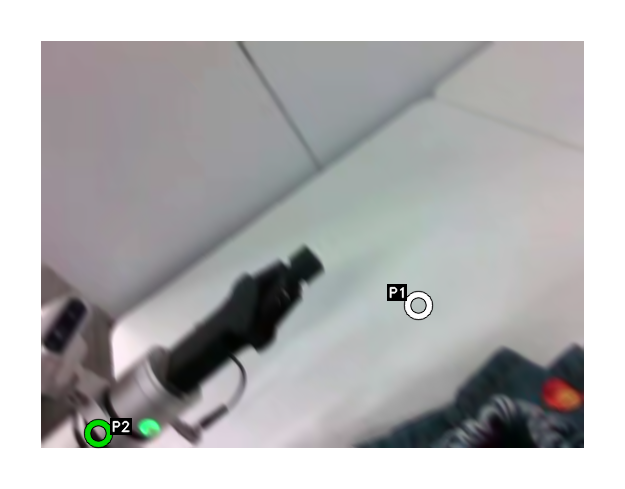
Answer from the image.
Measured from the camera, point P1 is 48.8 cm away.
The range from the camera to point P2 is 36.9 cm.
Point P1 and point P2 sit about 28.9 cm from each other.
